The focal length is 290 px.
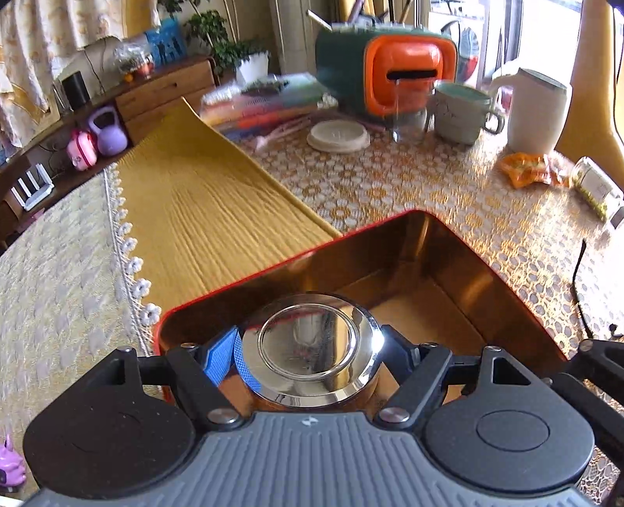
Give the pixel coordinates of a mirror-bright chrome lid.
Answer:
(315,347)

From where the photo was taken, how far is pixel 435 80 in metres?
0.342

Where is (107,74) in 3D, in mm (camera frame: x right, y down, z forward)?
(-1137, -1044, 1097)

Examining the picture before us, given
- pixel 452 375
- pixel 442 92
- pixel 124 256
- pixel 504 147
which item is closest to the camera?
pixel 452 375

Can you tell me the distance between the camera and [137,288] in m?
0.232

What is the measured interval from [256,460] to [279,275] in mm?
120

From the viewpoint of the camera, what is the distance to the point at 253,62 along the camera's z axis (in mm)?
1237

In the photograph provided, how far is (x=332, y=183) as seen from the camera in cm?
30.6

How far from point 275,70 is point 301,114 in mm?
1348

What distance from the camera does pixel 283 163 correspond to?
13.37 inches

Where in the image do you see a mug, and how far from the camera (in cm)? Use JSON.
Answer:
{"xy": [460, 113], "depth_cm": 30.7}

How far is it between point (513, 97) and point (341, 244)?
375mm

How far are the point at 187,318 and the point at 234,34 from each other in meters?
1.652

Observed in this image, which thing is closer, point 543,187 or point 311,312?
point 311,312

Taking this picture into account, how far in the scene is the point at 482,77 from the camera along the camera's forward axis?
163.0cm

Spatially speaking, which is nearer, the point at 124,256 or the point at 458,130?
the point at 124,256

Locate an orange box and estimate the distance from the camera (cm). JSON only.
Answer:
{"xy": [406, 73], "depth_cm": 32.8}

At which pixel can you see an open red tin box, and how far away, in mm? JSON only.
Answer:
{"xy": [460, 249], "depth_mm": 159}

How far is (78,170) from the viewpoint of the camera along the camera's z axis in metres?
1.162

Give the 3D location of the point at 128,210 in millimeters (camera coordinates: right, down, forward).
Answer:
(-225, -61, 311)

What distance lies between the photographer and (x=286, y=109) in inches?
15.07
